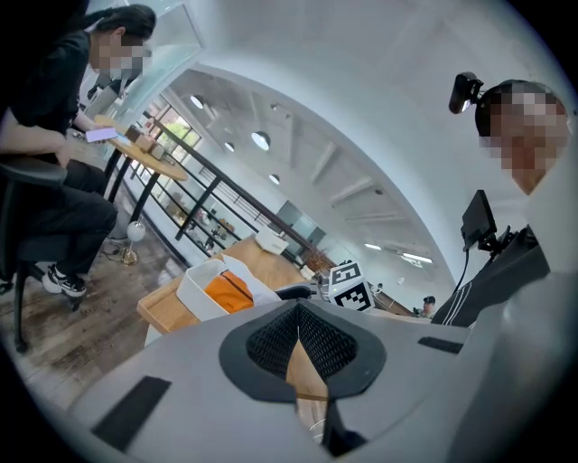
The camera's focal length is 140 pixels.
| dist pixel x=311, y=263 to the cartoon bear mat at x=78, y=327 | Not in frame |
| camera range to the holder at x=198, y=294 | 22 cm |
